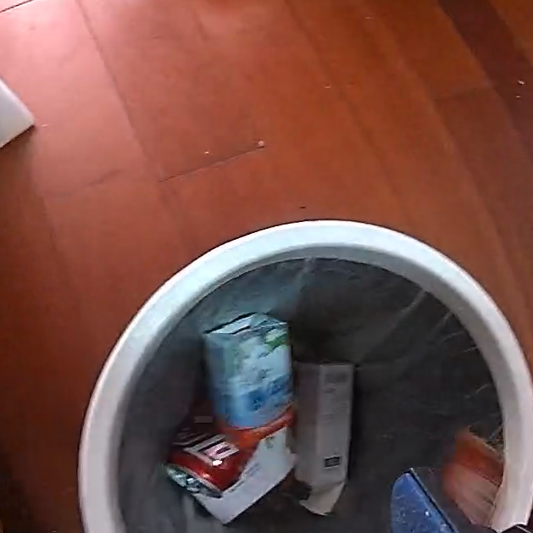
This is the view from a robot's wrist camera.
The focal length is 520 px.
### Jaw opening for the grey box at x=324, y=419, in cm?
4.8 centimetres

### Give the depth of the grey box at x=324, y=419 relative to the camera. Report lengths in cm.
40.6 centimetres

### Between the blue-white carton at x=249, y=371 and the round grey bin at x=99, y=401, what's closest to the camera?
the round grey bin

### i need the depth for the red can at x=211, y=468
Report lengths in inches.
15.5 inches

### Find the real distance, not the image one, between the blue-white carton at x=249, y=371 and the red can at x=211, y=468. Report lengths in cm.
8.2 centimetres

